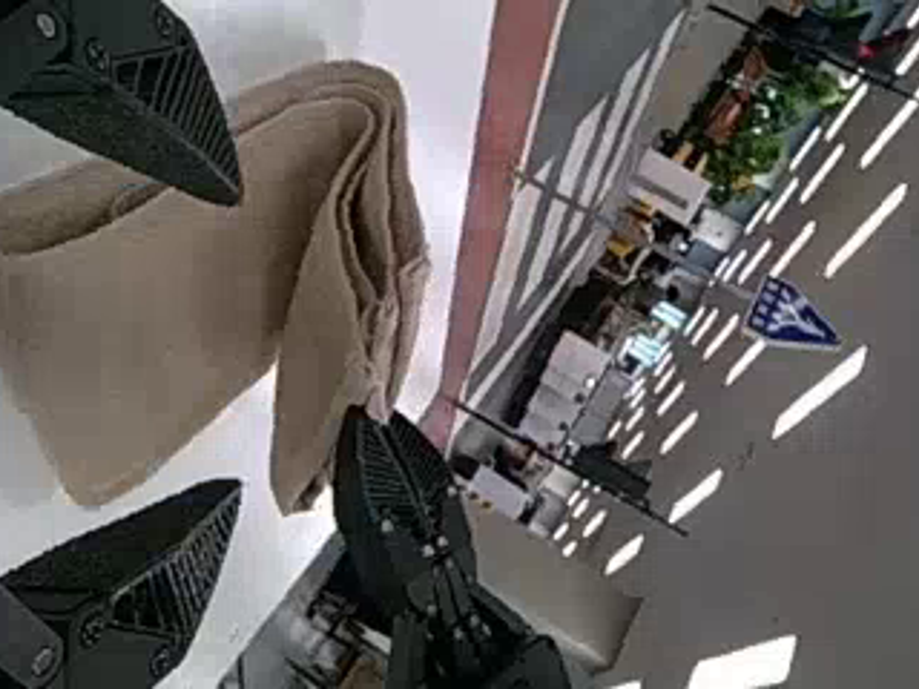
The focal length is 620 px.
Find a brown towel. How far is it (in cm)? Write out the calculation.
Position in the image: (142, 291)
Endpoints: (22, 403), (423, 239)
Size in the image = √((423 - 22)² + (403 - 239)²) = 433 px
Physical size ≈ 19.3 cm
Distance = focal length × physical size / size in the image = 620 × 19.3 / 433 = 27.6 cm
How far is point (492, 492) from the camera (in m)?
7.302
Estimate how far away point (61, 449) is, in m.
0.298
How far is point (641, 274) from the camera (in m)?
9.066
